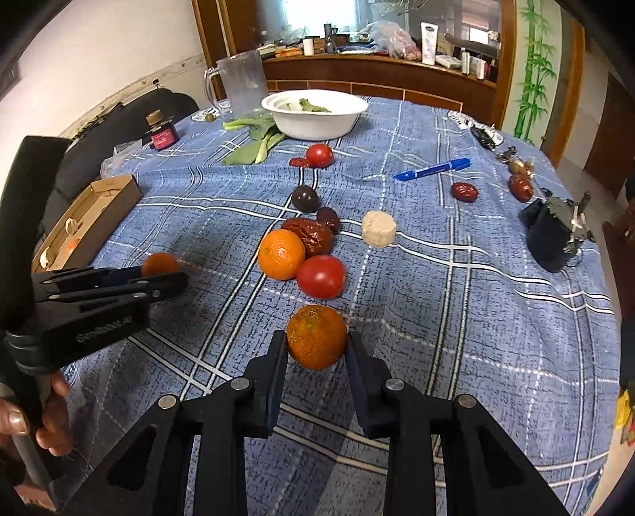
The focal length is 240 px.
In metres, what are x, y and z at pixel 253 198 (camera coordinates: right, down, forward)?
(-0.063, -0.078, 0.240)

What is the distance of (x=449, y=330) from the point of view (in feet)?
0.471

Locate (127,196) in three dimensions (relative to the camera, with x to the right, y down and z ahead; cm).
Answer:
(-26.8, -11.1, 26.1)

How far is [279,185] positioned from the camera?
0.821 feet

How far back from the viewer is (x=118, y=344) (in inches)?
6.09

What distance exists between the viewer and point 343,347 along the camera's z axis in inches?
4.40

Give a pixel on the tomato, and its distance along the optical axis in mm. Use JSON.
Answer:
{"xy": [320, 277], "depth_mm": 152}

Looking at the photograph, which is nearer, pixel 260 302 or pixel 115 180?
pixel 260 302

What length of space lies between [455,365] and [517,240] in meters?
0.144

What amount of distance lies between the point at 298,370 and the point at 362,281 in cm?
7.8

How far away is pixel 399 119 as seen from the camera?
0.341 meters

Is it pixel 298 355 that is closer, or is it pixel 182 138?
pixel 298 355

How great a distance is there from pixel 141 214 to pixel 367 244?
0.949 feet

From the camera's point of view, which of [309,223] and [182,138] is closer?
[309,223]

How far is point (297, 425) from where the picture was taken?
121mm

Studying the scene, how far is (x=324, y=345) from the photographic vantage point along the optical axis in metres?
0.107

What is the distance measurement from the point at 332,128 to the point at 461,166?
17.7 centimetres

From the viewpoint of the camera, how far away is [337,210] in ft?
0.718
